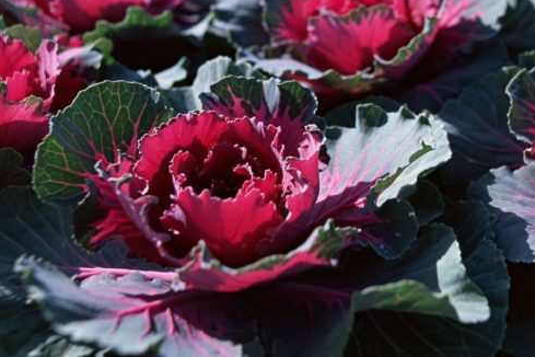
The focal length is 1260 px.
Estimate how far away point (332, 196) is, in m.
0.802
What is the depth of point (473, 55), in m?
1.035
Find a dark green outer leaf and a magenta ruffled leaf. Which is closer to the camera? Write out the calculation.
Dark green outer leaf: pixel (93, 135), depth ~ 80.5 cm
Magenta ruffled leaf: pixel (267, 265), depth ~ 71.5 cm
Depths: 71.5 < 80.5
Answer: magenta ruffled leaf
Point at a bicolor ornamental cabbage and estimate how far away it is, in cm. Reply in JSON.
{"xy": [235, 180], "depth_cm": 78.4}
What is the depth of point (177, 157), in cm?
77.4
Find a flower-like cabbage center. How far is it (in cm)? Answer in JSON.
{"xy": [217, 170], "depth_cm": 78.7}
